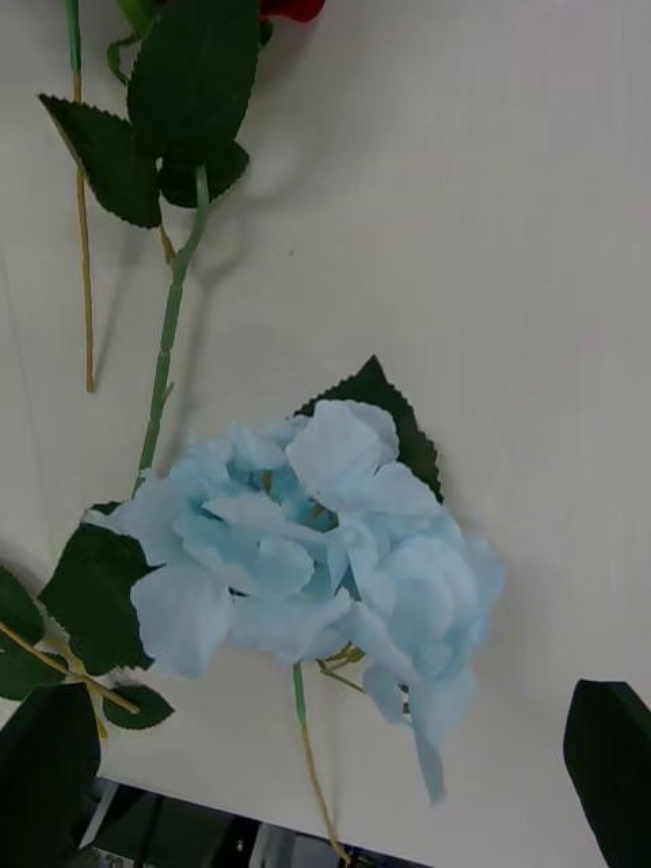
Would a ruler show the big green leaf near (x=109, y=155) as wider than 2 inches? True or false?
False
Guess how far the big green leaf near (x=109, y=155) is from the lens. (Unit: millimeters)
Its depth is about 186 millimeters.
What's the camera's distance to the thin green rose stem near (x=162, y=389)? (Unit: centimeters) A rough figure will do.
24 centimeters or so.
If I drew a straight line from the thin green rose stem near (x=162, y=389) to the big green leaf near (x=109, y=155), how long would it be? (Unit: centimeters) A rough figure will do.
10 centimeters or so.
